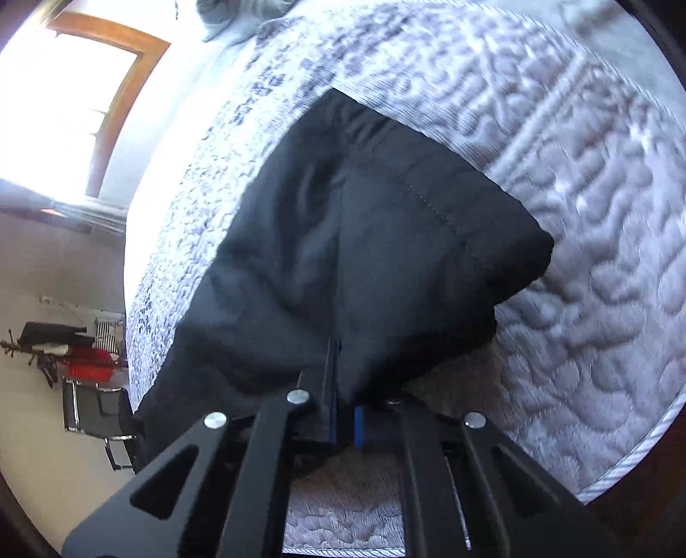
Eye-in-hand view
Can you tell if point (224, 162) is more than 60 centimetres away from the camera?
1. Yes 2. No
2. No
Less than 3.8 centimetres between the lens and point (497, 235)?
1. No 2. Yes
1. No
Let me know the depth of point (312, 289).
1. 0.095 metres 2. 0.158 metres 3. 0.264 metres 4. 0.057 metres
2. 0.158 metres
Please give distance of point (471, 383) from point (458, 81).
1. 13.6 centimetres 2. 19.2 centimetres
2. 19.2 centimetres
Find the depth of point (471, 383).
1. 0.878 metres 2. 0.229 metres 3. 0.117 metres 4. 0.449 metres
3. 0.117 metres
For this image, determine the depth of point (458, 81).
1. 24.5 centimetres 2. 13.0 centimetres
2. 13.0 centimetres
